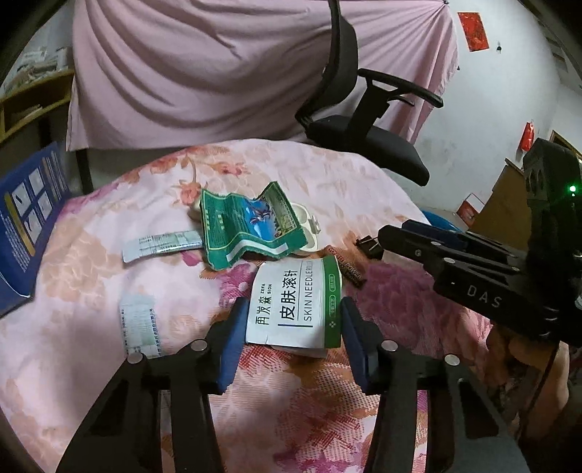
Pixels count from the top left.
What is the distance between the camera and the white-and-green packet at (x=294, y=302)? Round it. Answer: ~11cm
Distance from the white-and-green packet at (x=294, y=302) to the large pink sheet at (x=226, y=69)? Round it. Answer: ~95cm
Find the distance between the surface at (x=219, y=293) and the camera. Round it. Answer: ~12cm
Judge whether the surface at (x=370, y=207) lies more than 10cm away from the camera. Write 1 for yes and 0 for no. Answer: 1
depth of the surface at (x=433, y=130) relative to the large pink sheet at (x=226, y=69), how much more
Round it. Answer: ~47cm
